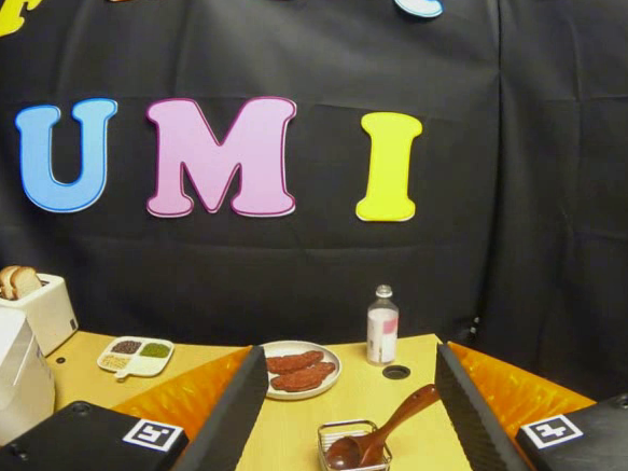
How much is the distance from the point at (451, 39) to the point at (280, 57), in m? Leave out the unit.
0.581

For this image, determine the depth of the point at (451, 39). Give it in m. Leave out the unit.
0.874

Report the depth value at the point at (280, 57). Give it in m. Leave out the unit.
0.752

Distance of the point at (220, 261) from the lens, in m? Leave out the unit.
0.817

